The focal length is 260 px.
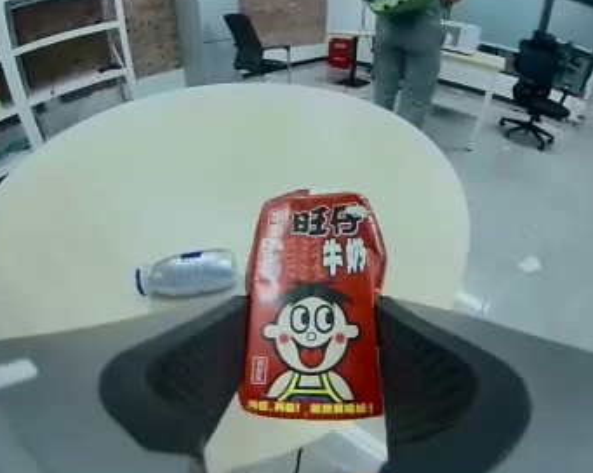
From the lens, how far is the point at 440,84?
327.8cm

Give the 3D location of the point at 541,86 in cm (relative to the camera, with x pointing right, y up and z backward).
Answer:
(249.0, 137.8, -171.6)

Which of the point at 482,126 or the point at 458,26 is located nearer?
the point at 458,26

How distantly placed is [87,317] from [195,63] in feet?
10.163

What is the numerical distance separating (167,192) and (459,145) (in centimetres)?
235.6

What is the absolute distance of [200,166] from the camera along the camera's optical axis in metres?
0.460

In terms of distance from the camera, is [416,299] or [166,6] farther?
[166,6]

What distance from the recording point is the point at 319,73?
11.768 feet

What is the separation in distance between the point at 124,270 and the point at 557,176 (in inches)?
108.37

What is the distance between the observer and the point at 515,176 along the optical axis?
1.617 metres

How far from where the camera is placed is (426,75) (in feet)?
3.980

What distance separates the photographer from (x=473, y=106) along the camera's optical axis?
265.1 centimetres

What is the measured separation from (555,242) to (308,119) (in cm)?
163.7

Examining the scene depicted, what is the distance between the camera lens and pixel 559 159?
1773 mm

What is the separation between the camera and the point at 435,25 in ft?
3.257

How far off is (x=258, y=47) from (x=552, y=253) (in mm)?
2715

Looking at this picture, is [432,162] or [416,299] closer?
[416,299]

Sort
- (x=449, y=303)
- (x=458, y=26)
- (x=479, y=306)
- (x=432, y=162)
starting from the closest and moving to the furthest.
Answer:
(x=449, y=303)
(x=432, y=162)
(x=479, y=306)
(x=458, y=26)

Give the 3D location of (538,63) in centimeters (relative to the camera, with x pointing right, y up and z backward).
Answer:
(241.4, 157.7, -161.0)

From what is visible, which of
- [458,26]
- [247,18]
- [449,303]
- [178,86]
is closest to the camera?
[449,303]

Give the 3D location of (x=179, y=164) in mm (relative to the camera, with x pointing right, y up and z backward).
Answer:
(-221, 128, -463)

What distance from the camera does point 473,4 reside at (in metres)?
2.415

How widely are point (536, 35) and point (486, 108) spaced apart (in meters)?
1.314
